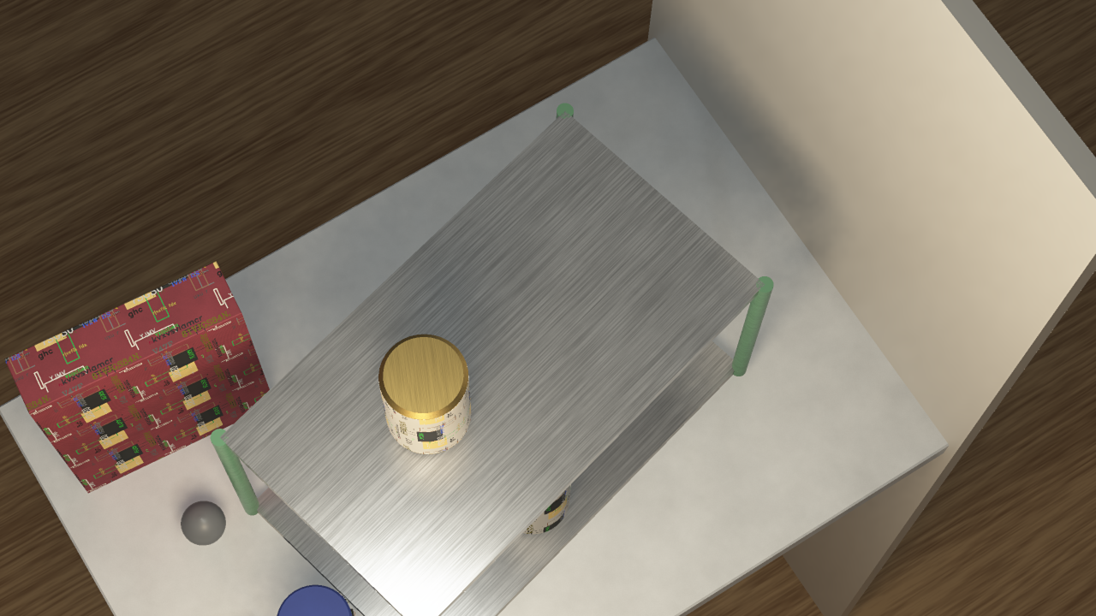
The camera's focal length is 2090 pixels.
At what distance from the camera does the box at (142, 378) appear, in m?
1.84
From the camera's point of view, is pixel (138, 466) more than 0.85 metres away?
Yes
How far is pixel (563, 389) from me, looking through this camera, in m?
1.82
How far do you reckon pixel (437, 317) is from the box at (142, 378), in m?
0.27
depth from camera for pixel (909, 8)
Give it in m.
1.62
